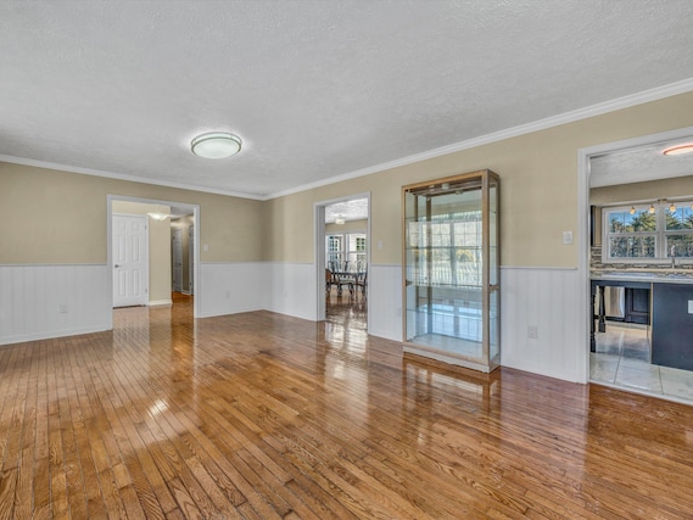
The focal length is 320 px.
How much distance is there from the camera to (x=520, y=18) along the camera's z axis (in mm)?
1738

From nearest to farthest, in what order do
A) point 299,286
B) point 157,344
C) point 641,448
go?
point 641,448 < point 157,344 < point 299,286

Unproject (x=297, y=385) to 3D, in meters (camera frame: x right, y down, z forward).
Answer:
(-0.42, 1.11, 2.89)

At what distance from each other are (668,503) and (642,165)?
14.4ft

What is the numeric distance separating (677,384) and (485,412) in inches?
75.8

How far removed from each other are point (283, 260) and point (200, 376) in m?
3.56

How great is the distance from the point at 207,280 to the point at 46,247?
227 cm

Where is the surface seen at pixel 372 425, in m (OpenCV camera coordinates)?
(0.18, 1.12, 2.18)

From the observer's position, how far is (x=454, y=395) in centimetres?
264

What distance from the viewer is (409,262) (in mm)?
3888

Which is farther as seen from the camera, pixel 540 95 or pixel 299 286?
pixel 299 286

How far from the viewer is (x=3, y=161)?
14.3ft

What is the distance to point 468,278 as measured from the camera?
3.49 metres

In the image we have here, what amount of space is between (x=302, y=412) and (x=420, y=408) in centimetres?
88

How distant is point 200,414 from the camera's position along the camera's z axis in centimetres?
238

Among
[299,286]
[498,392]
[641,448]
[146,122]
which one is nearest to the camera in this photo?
[641,448]

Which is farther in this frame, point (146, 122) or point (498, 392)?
point (146, 122)

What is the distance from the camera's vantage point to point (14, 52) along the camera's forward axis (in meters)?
2.10

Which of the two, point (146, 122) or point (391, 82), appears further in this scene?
point (146, 122)

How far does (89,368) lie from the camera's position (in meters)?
3.42

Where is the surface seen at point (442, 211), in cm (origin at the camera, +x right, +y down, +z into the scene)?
(112, -56, 373)

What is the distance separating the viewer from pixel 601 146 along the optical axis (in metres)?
2.71

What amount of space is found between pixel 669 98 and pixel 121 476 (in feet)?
14.5
